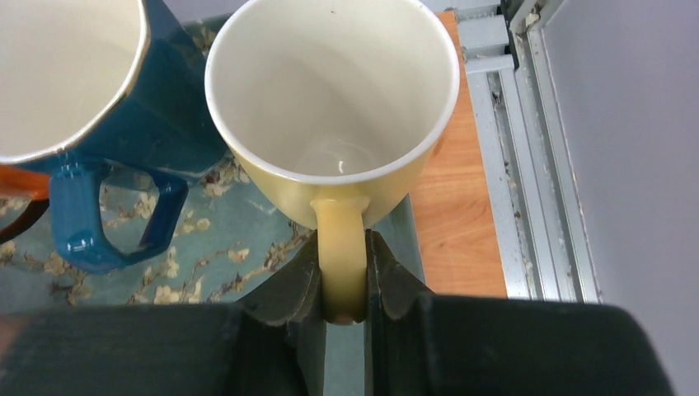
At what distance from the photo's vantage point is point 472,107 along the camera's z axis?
231 millimetres

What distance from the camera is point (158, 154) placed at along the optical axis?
14.3cm

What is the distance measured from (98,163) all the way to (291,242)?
0.11 metres

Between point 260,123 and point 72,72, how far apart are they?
9.2 cm

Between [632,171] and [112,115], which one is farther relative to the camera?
[632,171]

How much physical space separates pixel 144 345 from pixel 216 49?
0.11 m

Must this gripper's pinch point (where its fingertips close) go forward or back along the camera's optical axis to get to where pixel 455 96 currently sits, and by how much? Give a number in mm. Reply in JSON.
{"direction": "back", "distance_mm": 41}

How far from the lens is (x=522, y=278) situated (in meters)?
0.22

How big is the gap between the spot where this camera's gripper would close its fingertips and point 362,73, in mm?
73

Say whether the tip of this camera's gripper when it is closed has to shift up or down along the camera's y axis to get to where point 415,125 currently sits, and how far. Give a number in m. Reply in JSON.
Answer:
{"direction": "up", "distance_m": 0.047}

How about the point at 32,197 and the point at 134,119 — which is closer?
the point at 134,119

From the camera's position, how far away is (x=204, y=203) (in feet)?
0.71

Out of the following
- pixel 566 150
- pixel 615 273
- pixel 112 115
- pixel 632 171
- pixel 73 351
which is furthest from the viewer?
pixel 566 150

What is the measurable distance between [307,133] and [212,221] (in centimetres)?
8.6

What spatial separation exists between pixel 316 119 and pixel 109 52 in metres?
0.10

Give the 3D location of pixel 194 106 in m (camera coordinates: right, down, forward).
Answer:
(-0.063, -0.038, 0.147)

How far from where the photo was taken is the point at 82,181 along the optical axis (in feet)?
0.37

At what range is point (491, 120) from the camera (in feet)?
0.77

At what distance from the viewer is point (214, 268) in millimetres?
210

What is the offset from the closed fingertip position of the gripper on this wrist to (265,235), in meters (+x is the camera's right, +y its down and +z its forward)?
(-0.042, 0.006, 0.061)

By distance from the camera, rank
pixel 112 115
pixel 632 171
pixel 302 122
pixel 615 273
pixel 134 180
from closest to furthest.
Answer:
1. pixel 112 115
2. pixel 134 180
3. pixel 302 122
4. pixel 632 171
5. pixel 615 273

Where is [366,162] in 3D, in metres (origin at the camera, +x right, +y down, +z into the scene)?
(0.011, -0.017, 0.185)

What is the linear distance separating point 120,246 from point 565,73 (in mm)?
309

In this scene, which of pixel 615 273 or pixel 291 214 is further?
pixel 615 273

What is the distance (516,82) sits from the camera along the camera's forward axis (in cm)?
24.2

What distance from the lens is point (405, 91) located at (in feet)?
0.48

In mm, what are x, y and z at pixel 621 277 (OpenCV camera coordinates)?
(167, 49, 211)
